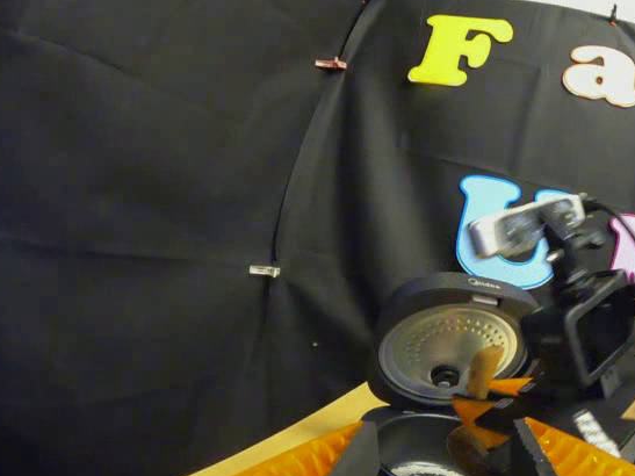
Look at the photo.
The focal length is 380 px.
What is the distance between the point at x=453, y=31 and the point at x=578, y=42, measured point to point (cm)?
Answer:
40.2 centimetres
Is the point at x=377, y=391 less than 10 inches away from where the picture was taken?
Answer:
no
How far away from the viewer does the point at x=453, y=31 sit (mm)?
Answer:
995 millimetres
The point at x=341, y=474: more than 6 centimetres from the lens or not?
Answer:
yes
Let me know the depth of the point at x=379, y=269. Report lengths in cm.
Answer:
102.8 centimetres
